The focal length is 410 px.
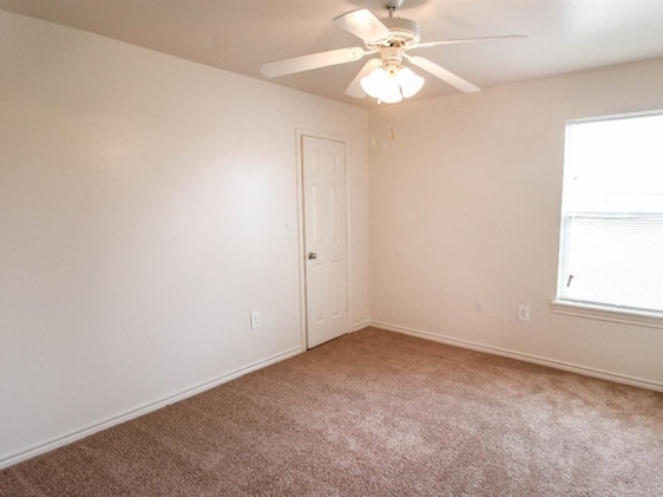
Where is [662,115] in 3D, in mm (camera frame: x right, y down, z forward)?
(2374, -954, 2685)

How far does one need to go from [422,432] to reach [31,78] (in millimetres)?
3009

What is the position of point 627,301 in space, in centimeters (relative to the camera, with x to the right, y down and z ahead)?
(229, 41, 292)

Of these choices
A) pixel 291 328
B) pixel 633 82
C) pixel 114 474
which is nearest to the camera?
pixel 114 474

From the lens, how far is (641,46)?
242 cm

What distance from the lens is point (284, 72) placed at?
2.02m

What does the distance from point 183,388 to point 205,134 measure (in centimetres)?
187

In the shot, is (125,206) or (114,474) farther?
(125,206)

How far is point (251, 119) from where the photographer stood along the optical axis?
11.0ft

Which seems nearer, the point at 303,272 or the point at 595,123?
the point at 595,123

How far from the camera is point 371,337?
4282mm

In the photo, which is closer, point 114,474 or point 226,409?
point 114,474

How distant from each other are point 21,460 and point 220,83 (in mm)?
2664

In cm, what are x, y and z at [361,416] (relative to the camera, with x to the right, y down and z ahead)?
(21, 112, 269)

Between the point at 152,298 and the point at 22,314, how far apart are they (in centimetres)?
69

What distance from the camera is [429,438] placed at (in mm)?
2403

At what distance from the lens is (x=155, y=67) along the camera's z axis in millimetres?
2828

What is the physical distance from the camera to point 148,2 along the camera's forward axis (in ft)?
6.93

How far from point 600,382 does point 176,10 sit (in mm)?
3772

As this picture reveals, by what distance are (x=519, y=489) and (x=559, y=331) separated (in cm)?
172

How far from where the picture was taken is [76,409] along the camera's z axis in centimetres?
261

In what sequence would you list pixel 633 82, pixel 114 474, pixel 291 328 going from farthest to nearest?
1. pixel 291 328
2. pixel 633 82
3. pixel 114 474

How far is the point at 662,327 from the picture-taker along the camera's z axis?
8.96 ft
